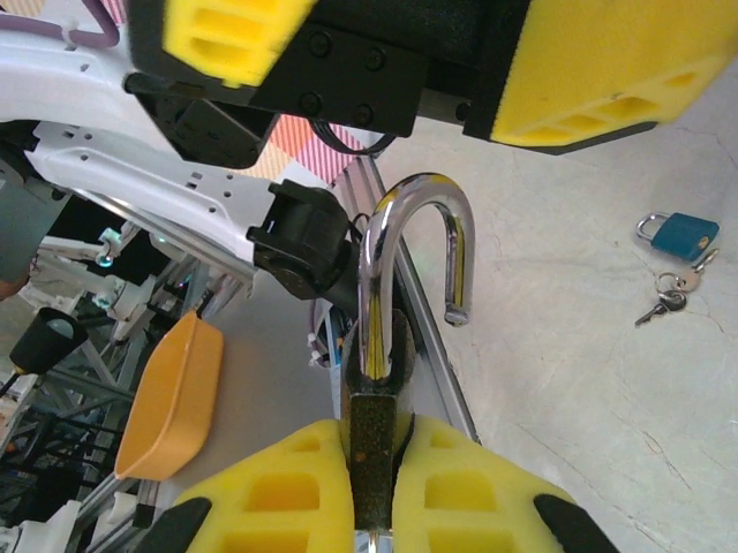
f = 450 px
Measured in 3D, the distance from the silver shackle at [376, 294] to the pale stone-patterned table at [555, 380] is 10.1 inches.
Measured in 3D, the distance from the spot at [675, 31] to the small blue padlock at [680, 233] is 9.0 inches.
Measured in 3D, the distance from the spot at [682, 181] to the spot at [398, 464] is 12.1 inches.
Measured in 3D, the distance from the spot at [426, 66] to the spot at [668, 135] is 10.6 inches.
Measured in 3D, the distance from the spot at [646, 318] to the spot at [315, 203] is 10.3 inches.
